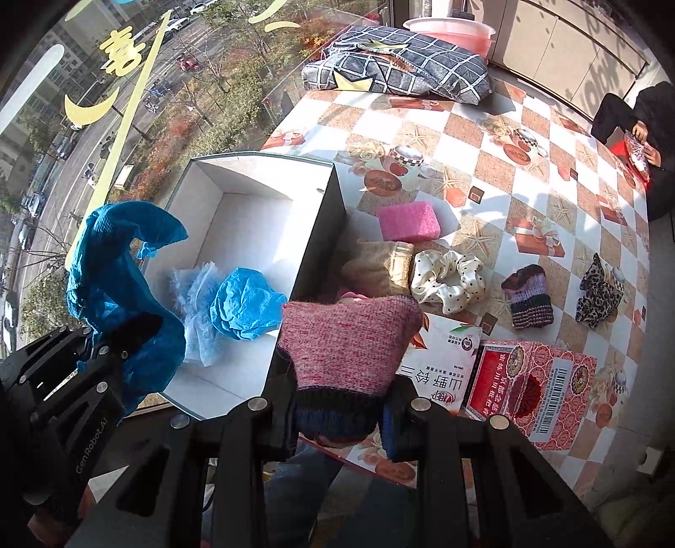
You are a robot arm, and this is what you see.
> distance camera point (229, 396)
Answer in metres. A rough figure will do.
0.30 metres
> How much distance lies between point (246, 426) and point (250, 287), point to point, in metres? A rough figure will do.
0.23 metres
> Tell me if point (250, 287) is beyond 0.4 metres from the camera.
no
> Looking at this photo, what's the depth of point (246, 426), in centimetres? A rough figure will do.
6 centimetres
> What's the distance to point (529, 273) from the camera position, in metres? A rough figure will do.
0.24 metres
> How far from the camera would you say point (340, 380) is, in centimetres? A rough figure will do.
8 centimetres
